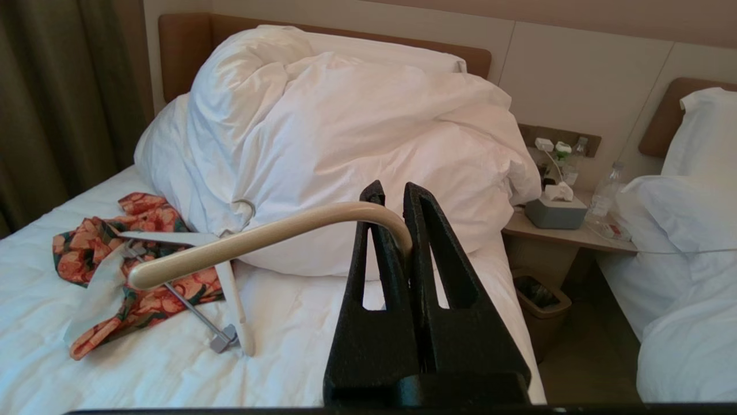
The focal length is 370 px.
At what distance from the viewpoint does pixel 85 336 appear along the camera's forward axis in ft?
1.965

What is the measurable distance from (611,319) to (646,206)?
593mm

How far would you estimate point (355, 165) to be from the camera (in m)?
0.770

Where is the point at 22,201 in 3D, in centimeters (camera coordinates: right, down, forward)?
(-130.8, -3.7, 138.3)

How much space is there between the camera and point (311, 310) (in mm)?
742

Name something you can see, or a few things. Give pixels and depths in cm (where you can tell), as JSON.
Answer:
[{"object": "nightstand", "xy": [570, 233], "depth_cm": 127.1}, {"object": "cream hanger", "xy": [254, 242]}]

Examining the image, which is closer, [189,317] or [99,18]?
[189,317]

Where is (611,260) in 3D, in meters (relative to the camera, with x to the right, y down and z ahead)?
(0.869, 0.177, 1.333)

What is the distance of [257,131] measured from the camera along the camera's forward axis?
2.616 ft

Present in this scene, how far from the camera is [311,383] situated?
23.80 inches

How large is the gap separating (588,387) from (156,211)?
1528 millimetres

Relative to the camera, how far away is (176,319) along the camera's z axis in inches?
27.31

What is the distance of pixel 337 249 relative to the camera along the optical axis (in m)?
0.768

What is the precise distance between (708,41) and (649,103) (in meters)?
0.245

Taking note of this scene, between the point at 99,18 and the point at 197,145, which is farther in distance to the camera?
the point at 99,18

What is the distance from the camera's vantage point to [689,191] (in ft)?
3.646

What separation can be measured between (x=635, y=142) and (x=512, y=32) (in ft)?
2.172

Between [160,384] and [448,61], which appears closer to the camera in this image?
[160,384]
